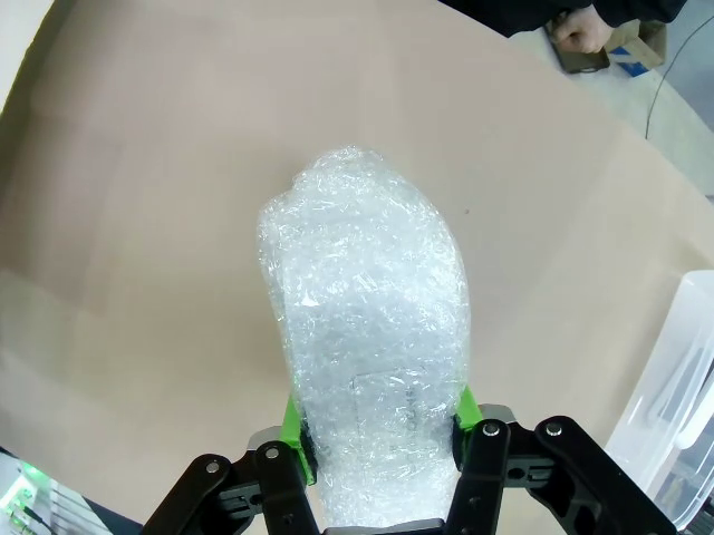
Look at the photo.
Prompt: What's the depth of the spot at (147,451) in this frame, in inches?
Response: The camera is 12.6 in from the spot at (147,451).

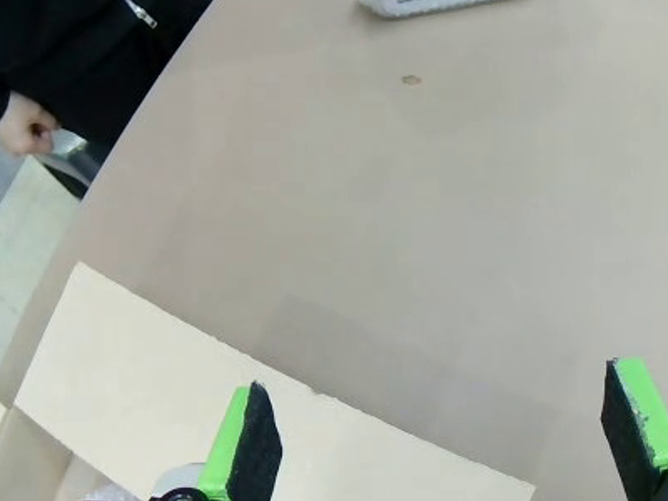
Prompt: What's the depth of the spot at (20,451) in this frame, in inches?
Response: The camera is 16.7 in from the spot at (20,451).

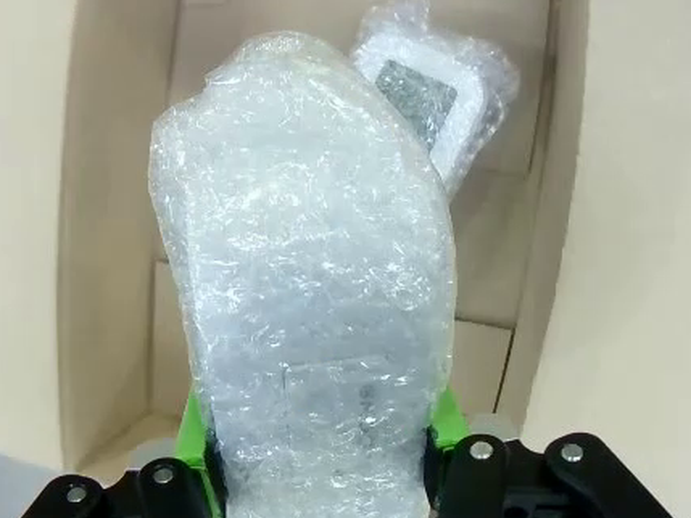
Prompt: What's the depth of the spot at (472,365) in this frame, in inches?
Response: The camera is 14.0 in from the spot at (472,365).

